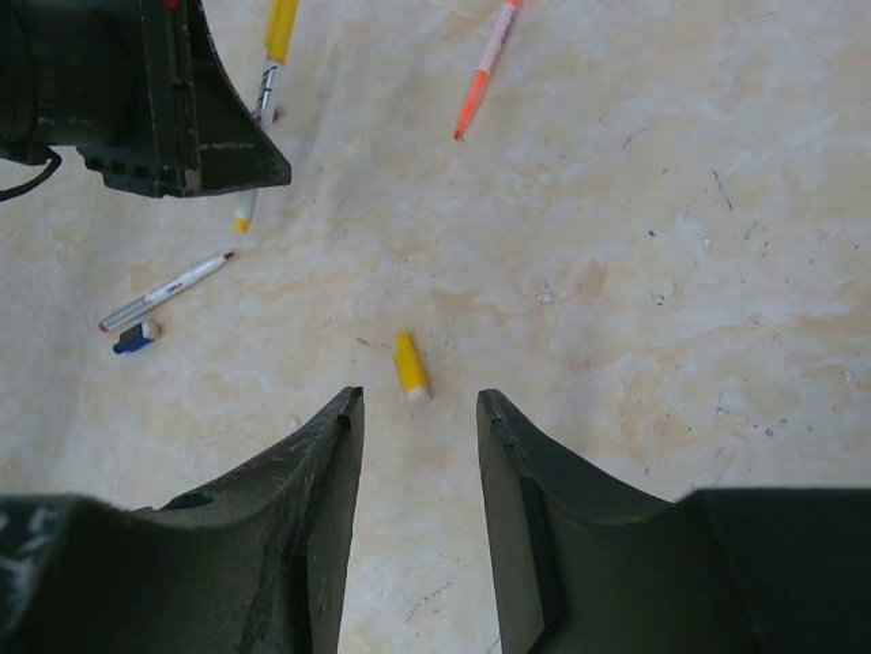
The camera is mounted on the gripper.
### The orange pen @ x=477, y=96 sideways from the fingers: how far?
I'd say 1.2 in to the right.

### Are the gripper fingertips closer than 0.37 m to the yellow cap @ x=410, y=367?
Yes.

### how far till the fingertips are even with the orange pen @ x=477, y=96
9.7 in forward.

